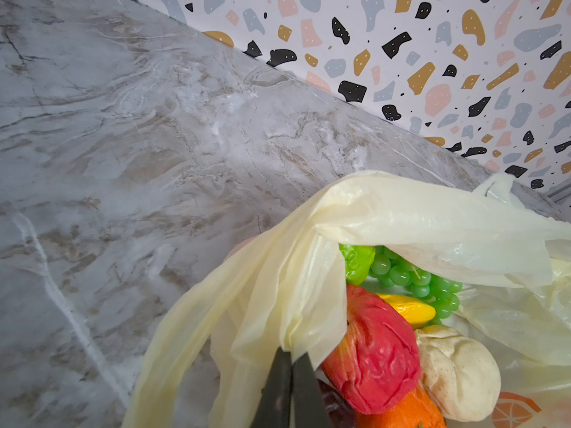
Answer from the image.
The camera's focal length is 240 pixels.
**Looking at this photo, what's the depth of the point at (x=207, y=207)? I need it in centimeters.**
22.9 centimeters.

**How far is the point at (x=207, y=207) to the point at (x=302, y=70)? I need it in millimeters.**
335 millimeters.

